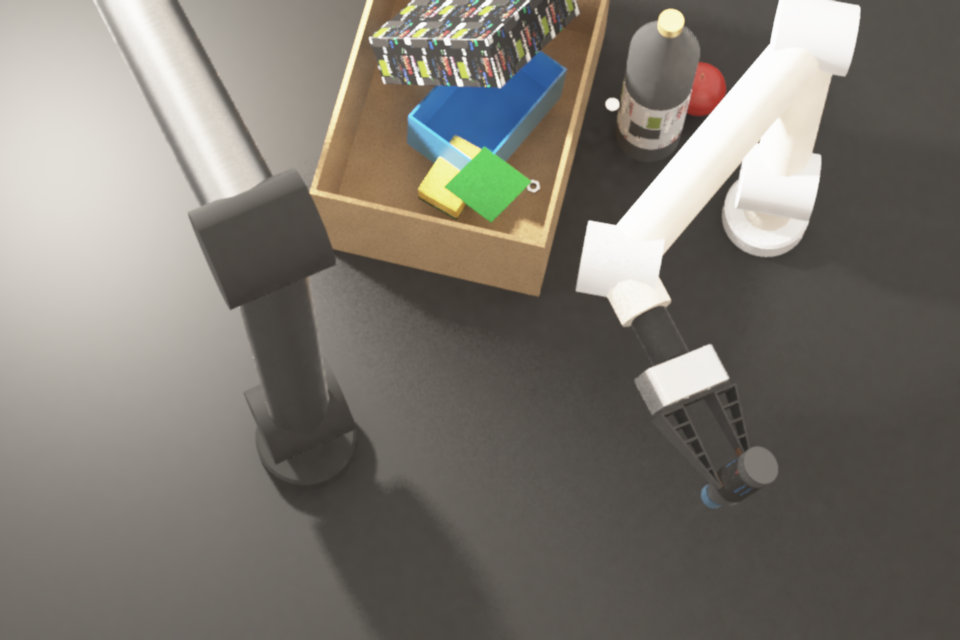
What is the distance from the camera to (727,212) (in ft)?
8.424

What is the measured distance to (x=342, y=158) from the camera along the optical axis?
8.433ft

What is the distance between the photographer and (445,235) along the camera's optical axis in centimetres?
244.1

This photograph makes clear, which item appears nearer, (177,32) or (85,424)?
(177,32)

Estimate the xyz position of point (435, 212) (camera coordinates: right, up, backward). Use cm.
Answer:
(-5.9, 14.3, -259.6)

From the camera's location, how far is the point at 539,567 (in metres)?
2.435

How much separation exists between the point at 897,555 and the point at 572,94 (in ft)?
2.473

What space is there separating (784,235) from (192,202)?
0.786 metres

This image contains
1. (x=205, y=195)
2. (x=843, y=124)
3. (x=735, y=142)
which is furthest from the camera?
(x=843, y=124)

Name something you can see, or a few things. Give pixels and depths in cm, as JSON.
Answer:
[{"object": "tile", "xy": [487, 184], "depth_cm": 249.0}, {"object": "box", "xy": [467, 40], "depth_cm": 237.5}]

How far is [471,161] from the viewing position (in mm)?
2505

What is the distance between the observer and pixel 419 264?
255.6 cm

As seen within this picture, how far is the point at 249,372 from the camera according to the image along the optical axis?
251.9 centimetres

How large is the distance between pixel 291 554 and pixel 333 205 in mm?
440

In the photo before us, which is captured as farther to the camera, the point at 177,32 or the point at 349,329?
the point at 349,329

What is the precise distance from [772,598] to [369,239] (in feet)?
2.245

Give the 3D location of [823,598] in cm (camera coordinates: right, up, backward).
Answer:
(42.8, -34.7, -242.5)

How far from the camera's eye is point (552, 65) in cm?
257.2
